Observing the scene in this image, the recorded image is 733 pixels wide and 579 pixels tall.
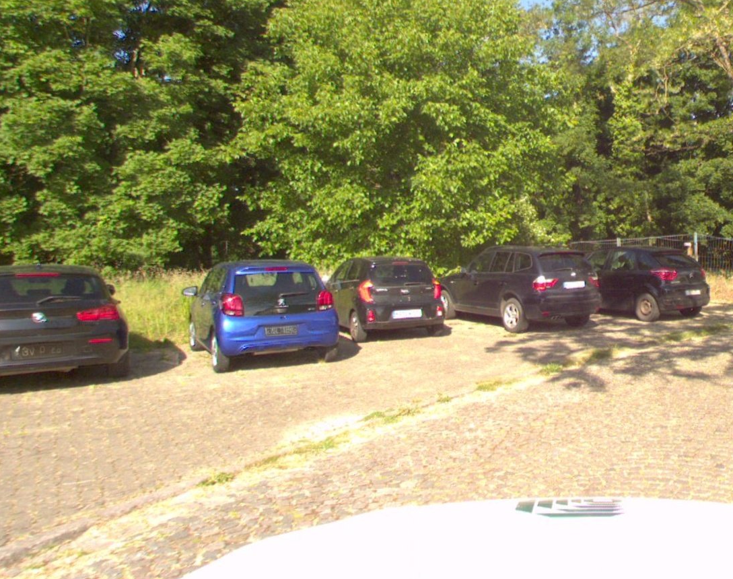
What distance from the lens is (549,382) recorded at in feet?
25.3

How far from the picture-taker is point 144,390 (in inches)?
347

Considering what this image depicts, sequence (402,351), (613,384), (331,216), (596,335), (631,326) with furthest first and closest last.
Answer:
1. (331,216)
2. (631,326)
3. (596,335)
4. (402,351)
5. (613,384)

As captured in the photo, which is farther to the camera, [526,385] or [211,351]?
[211,351]

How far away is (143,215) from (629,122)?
1042 inches

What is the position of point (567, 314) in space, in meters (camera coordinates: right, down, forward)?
(3.78, 0.49, 11.88)

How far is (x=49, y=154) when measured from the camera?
2036cm

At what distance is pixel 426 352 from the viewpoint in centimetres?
1052

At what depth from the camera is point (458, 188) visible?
18594mm

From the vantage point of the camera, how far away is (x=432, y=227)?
2049 cm

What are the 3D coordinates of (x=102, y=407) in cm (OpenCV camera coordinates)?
(-256, 119, 802)

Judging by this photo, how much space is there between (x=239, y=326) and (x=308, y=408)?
2450mm

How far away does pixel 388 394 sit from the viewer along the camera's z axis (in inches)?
306

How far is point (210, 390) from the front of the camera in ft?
27.6

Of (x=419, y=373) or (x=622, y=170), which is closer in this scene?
(x=419, y=373)

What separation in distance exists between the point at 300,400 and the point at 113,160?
61.6 ft

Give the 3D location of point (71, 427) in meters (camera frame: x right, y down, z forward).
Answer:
(-2.53, 1.22, 7.15)

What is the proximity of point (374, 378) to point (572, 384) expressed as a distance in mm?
2580

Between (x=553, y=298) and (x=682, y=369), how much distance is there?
421 cm

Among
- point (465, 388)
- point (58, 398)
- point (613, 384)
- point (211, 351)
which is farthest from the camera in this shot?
point (211, 351)

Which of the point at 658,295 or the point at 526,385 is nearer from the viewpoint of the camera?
the point at 526,385

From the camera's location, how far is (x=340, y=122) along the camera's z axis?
1868 centimetres

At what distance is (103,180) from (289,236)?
7444 mm
